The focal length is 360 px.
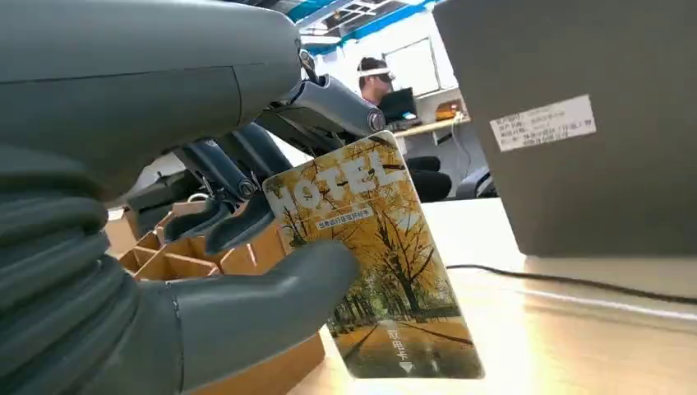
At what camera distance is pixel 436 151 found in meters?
2.688

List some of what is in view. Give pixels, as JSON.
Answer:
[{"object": "hotel card", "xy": [373, 263]}]
